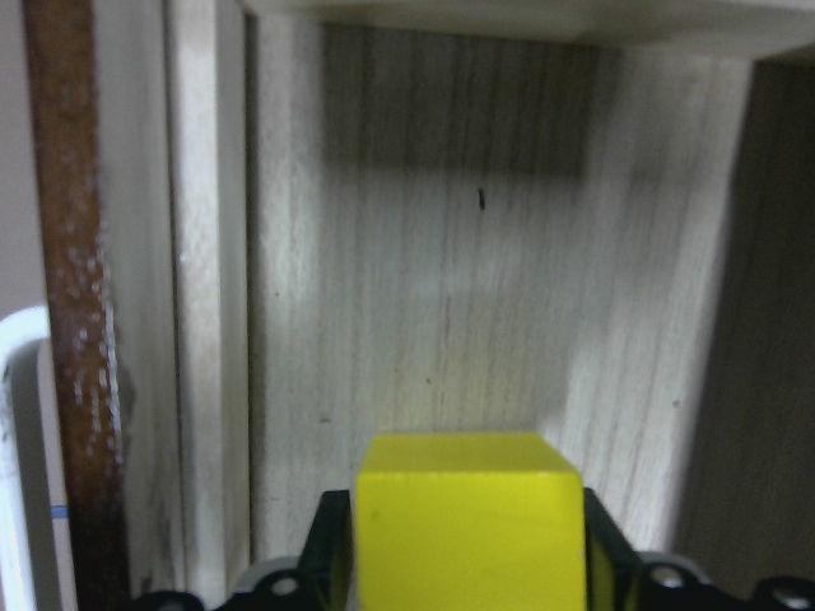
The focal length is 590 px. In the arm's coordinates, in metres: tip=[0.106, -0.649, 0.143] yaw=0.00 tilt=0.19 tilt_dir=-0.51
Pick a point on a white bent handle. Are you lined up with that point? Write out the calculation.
White bent handle: at (27, 531)
Going straight down, the gripper lands at: (456, 519)
Error right in the picture ≈ -0.105 m
Error up in the picture ≈ 0.011 m, after correcting for the viewing angle (in raw pixels, the point is below the landing spot)
Picture right, in the arm's axes = (cos(yaw), sin(yaw)) = (cos(0.00), sin(0.00)) = (1.000, 0.000)
Picture up, in the arm's axes = (-sin(yaw), cos(yaw)) = (0.000, 1.000)
Move = error right · picture right + error up · picture up = -0.105 · (1.000, 0.000) + 0.011 · (0.000, 1.000) = (-0.105, 0.011) m
New position = tip + move = (0.106, -0.649) + (-0.105, 0.011) = (0.001, -0.638) m
Distance to move = √((-0.105)² + 0.011²) = 0.106 m
Lined up (within 0.02 m)? 0.106 ≥ 0.02, so no
